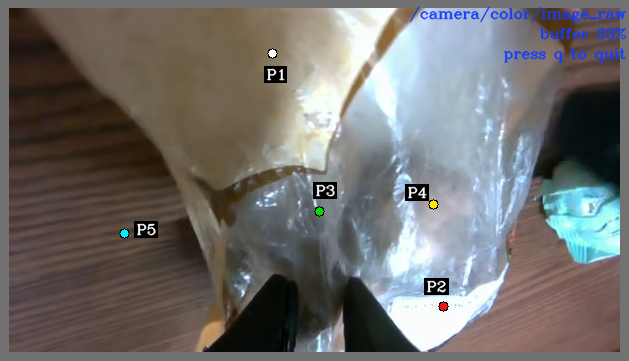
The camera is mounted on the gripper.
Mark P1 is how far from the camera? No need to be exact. Around 3 inches
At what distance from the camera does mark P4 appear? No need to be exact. Around 5 inches
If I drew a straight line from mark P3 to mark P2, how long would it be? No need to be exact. Around 3 inches
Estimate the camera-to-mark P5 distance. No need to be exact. Around 4 inches
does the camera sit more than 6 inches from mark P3 No
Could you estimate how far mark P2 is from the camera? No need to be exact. Around 5 inches
